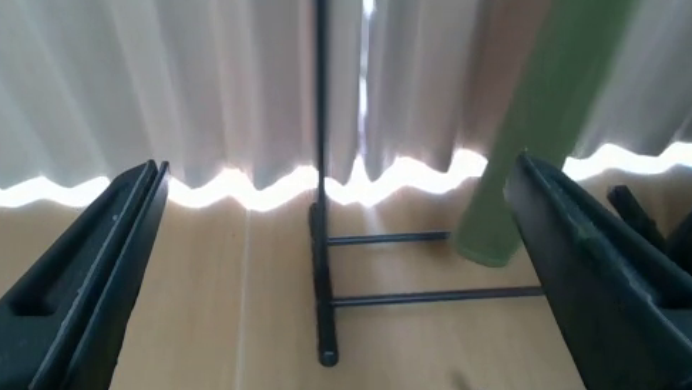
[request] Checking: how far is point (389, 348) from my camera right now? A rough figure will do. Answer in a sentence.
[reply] Point (389, 348) lies at roughly 95 centimetres from the camera.
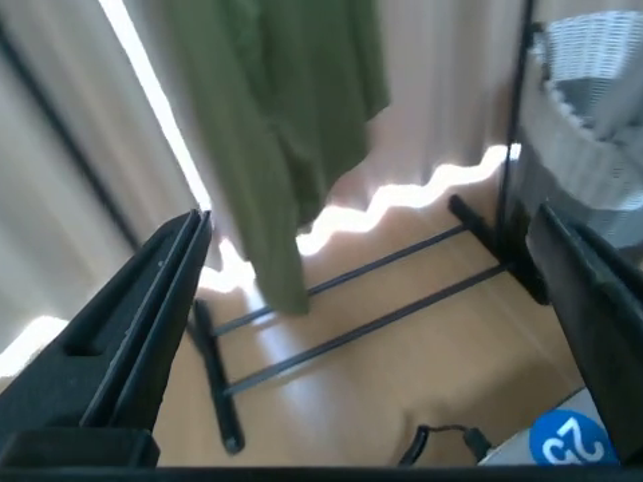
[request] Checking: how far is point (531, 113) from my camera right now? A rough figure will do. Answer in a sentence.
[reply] Point (531, 113) lies at roughly 85 centimetres from the camera.
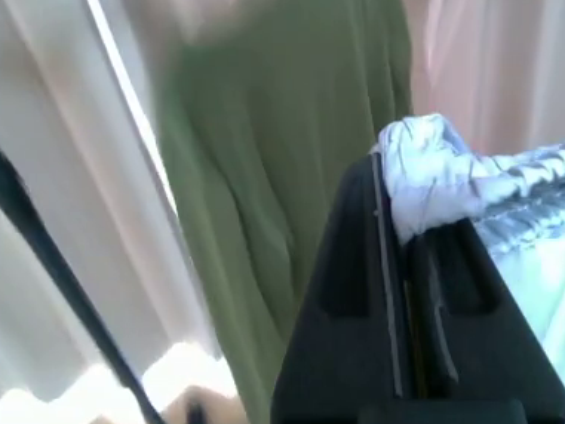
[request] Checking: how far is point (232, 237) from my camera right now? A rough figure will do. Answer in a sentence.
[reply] Point (232, 237) lies at roughly 42 centimetres from the camera.
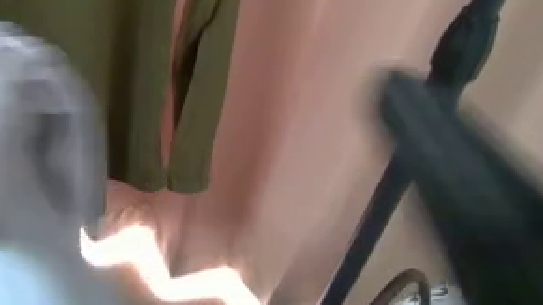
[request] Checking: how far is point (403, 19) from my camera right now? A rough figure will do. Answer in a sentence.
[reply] Point (403, 19) lies at roughly 75 centimetres from the camera.
